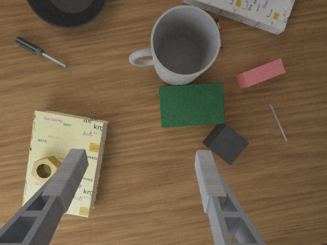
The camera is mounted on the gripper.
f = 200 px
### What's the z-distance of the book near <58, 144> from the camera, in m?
0.350 m

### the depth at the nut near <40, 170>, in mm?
344 mm

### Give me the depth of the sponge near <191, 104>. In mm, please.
349 mm

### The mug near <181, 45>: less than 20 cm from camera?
no

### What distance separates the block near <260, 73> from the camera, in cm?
34.4 cm

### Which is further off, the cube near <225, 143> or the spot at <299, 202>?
the spot at <299, 202>

